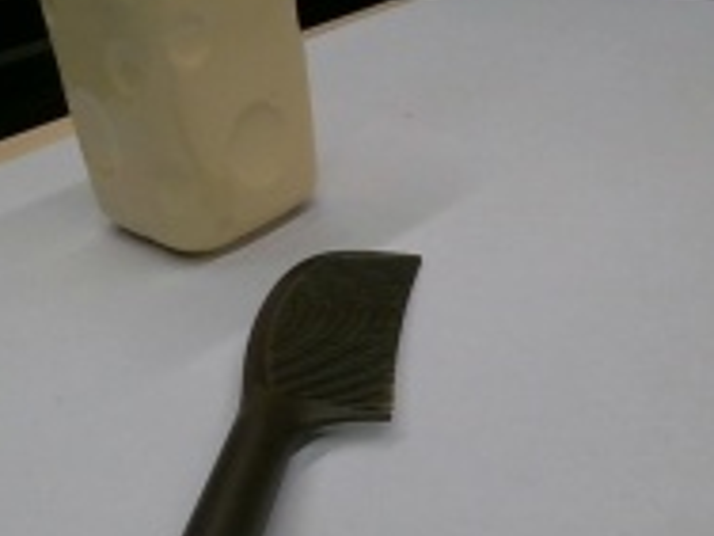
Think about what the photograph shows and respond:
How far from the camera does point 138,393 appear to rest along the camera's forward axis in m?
0.268

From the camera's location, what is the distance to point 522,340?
11.09 inches

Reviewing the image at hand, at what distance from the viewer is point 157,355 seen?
28.8 cm

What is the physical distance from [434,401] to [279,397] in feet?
0.161

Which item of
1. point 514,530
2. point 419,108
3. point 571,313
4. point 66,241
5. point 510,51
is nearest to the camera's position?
point 514,530

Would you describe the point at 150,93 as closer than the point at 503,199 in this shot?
Yes

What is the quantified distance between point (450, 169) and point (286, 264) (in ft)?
0.370

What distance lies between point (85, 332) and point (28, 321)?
0.028m

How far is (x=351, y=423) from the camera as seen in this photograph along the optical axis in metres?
0.249

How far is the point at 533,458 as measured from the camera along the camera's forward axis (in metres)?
0.231

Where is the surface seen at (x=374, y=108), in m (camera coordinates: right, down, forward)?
(0.009, -0.092, 0.493)

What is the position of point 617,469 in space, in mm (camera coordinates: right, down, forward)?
(71, 55, 226)

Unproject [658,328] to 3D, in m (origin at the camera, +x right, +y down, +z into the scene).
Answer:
(0.101, 0.021, 0.283)

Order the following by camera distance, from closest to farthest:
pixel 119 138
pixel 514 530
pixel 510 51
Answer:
pixel 514 530, pixel 119 138, pixel 510 51

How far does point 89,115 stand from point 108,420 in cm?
14.2

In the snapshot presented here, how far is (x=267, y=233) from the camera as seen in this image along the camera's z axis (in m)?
0.364

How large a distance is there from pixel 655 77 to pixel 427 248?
242mm

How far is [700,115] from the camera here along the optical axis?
44.7 cm

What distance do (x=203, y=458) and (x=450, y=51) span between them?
41.3 cm

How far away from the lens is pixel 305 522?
215 mm

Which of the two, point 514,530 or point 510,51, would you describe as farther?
point 510,51

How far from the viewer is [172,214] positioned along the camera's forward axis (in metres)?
0.331
